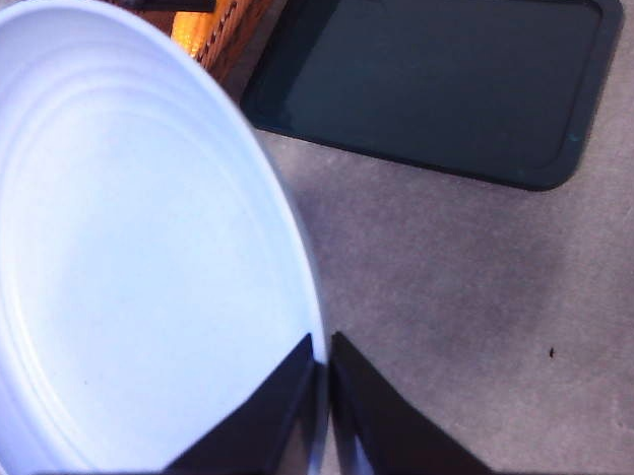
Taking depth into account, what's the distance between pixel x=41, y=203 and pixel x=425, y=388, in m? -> 0.227
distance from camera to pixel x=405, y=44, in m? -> 0.368
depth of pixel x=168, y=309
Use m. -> 0.157
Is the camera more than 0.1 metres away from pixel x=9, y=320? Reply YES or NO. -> YES.
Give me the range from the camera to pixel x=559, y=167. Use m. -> 0.297
